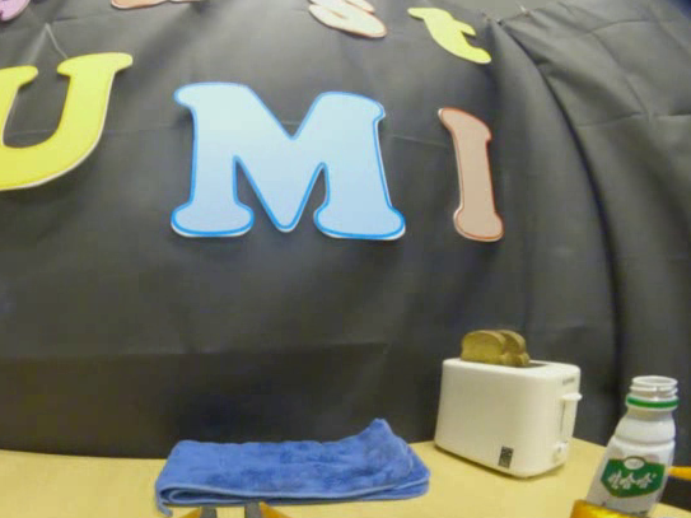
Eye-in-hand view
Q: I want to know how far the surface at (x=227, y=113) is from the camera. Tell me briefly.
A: From the viewpoint of this photo, the surface at (x=227, y=113) is 66.6 centimeters away.
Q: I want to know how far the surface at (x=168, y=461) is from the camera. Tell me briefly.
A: From the viewpoint of this photo, the surface at (x=168, y=461) is 45.8 centimeters away.
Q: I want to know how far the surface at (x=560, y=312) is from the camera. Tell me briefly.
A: From the viewpoint of this photo, the surface at (x=560, y=312) is 83.2 centimeters away.
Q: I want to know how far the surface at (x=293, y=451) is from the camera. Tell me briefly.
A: From the viewpoint of this photo, the surface at (x=293, y=451) is 53.3 centimeters away.
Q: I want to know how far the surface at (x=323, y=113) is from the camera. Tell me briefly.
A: From the viewpoint of this photo, the surface at (x=323, y=113) is 72.7 centimeters away.
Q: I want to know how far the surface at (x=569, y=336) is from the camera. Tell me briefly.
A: From the viewpoint of this photo, the surface at (x=569, y=336) is 82.0 centimeters away.
